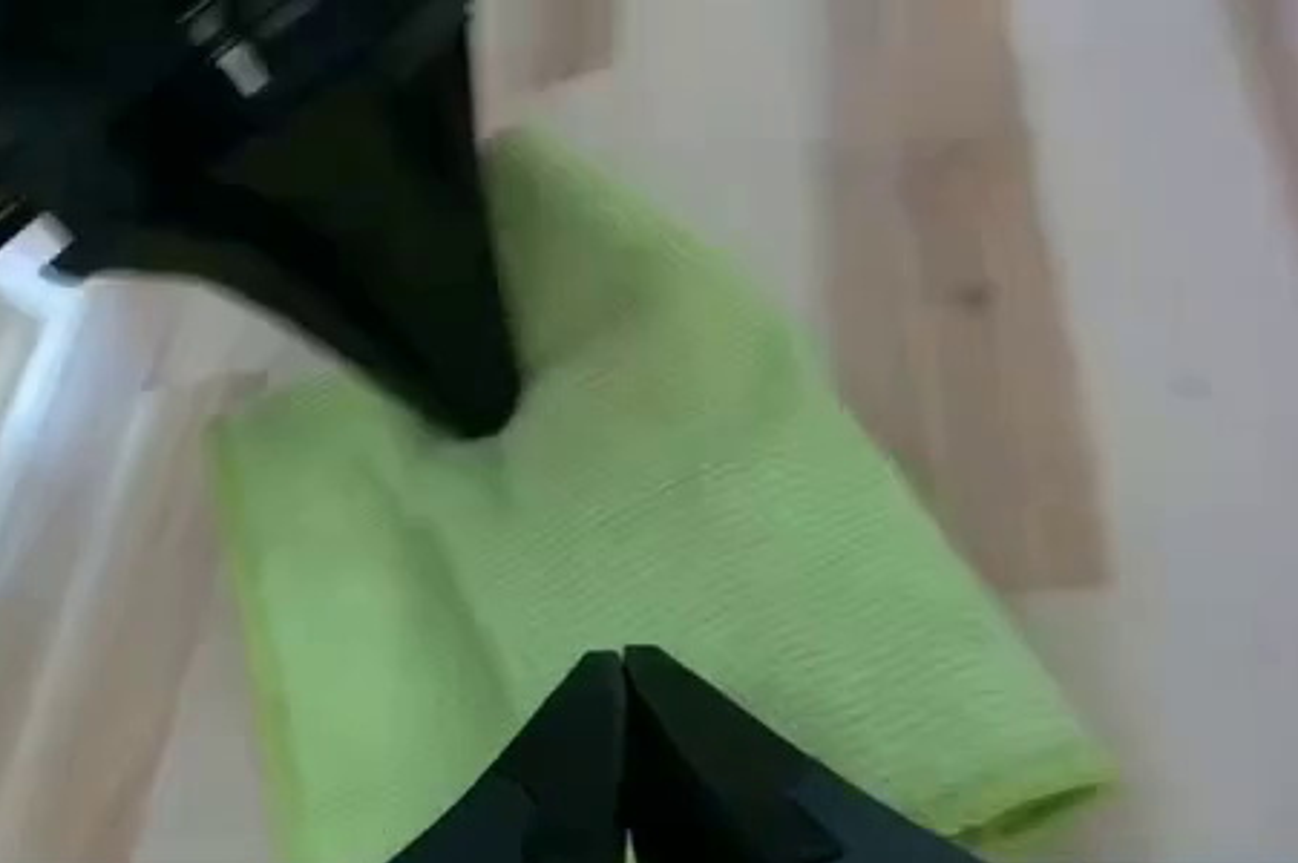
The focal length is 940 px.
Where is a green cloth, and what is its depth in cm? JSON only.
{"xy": [683, 516], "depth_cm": 15.2}
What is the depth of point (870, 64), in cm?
20.7
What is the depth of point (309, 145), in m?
0.127
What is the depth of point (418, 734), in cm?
16.3
